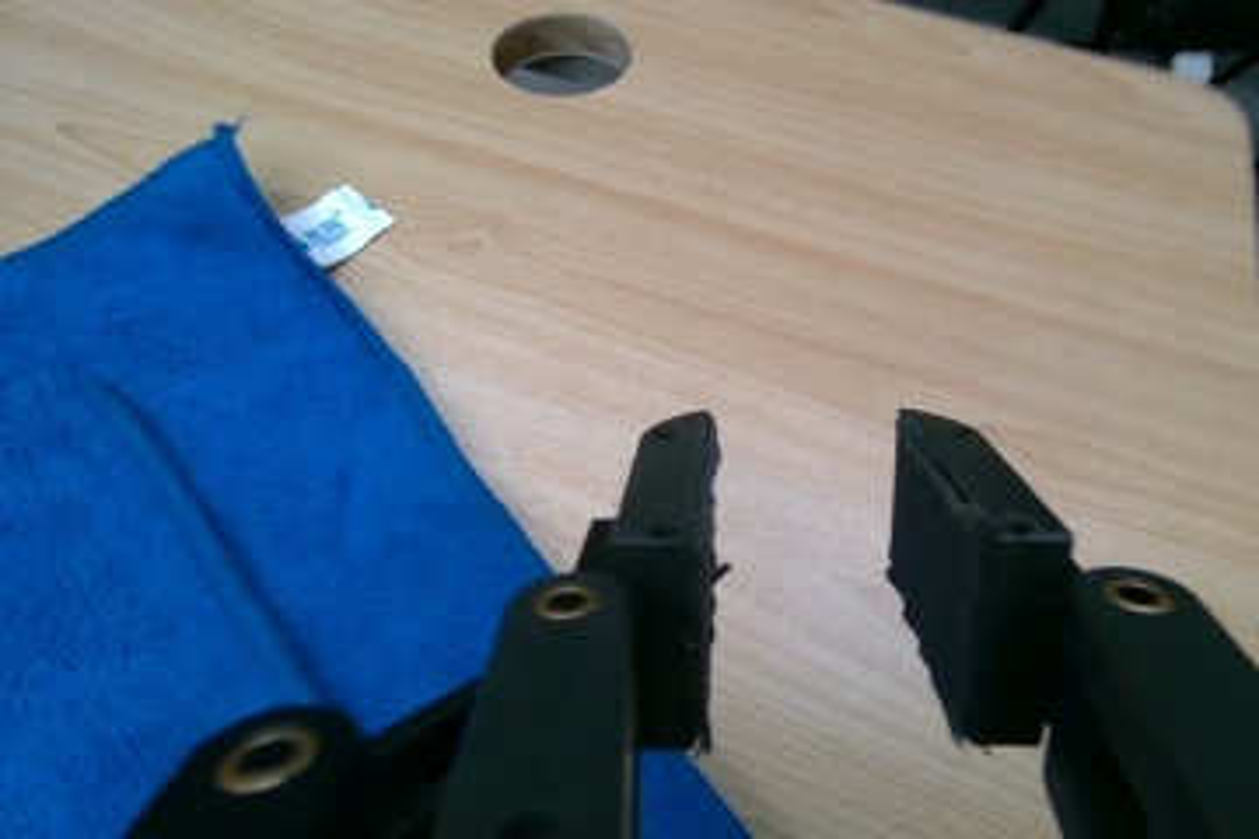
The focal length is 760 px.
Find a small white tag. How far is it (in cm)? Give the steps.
Position in the image: (337, 228)
Edge pixels: (301, 247), (371, 201)
Apparent size = sqrt((371 - 301)**2 + (247 - 201)**2) = 84 px
Real size ~ 2.5 cm
Distance = focal length * real size / apparent size = 760 * 2.5 / 84 = 22.6 cm
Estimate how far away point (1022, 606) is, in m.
0.073
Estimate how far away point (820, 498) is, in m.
0.191
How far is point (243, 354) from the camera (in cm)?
19.9
